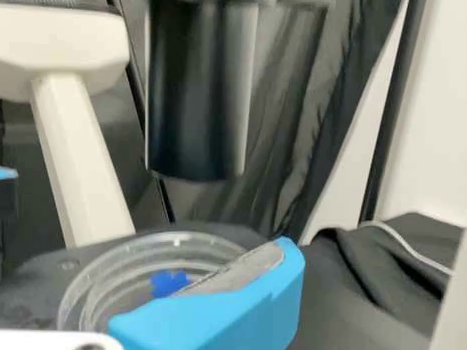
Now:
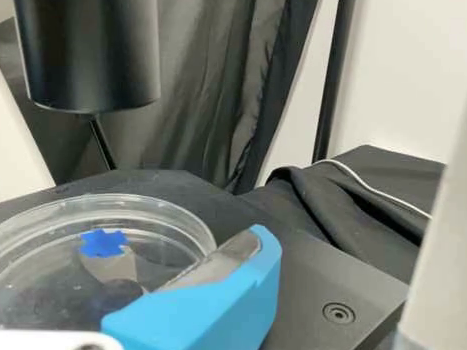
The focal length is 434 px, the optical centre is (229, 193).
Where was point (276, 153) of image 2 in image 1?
[322, 211]
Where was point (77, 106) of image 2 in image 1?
[181, 175]
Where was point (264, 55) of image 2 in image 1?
[316, 118]
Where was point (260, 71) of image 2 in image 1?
[311, 132]
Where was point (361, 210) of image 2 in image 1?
[407, 277]
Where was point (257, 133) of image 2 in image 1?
[305, 190]
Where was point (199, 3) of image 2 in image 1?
[260, 69]
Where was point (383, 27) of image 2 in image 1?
[435, 100]
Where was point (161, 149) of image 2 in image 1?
[212, 199]
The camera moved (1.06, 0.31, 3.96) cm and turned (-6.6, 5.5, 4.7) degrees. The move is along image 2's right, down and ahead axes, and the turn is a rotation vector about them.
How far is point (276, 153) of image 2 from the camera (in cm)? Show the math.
In image 1: (322, 211)
Lens distortion: small
With the camera's turn undone = (322, 211) rotated by (6.6, -5.5, -4.7) degrees = (278, 155)
Disparity in x = 278 - 276 = 2 px, too small to triangulate
Depth by eye ~ 119.1 cm
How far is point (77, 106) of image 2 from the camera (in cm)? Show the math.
In image 1: (181, 175)
Lens distortion: small
With the camera's turn undone = (181, 175) rotated by (6.6, -5.5, -4.7) degrees = (134, 130)
Disparity in x = 134 - 77 = 57 px
Pixels from centre = 134 - 229 = -95 px
Depth = (focal length * move right - pixels from centre * move ahead) / disparity = (434 * 1.06 - (-95) * 3.96) / 57 = (460.04 - (-376.2)) / 57 = 836.24 / 57 = 14.7 cm
